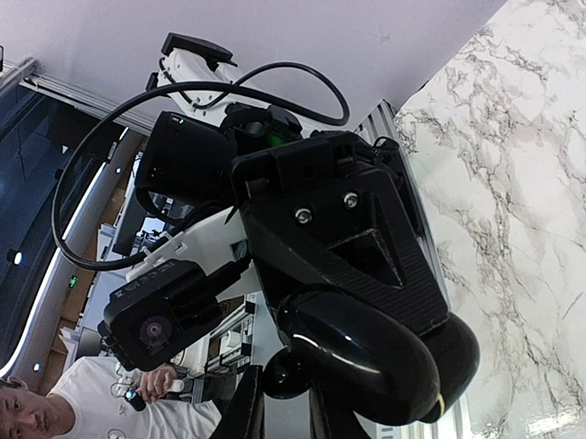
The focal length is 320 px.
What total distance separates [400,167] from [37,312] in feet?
16.151

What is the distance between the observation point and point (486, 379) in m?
0.222

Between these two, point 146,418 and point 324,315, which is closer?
point 324,315

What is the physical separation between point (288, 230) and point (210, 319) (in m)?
0.063

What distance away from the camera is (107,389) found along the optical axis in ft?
2.753

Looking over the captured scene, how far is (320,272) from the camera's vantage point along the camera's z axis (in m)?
0.098

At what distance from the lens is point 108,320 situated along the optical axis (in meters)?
0.109

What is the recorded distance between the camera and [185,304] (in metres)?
0.130

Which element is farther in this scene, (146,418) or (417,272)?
(146,418)

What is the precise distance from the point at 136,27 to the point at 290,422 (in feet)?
2.445

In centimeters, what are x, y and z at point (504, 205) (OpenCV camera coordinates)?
(23.0, -1.3, 27.6)

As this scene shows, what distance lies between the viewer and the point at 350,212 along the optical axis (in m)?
0.125

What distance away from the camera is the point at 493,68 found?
1.096 feet

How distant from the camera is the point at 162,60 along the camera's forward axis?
0.383 metres

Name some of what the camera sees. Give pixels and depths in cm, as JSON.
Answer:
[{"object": "small glossy black earbud", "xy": [290, 371], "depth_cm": 9.3}, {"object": "white shirt", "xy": [95, 399], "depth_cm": 78.5}]

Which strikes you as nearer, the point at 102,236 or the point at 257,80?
the point at 257,80

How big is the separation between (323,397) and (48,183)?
5109 millimetres

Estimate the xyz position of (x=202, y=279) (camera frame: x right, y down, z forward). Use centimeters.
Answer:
(-3.6, 2.7, 13.3)
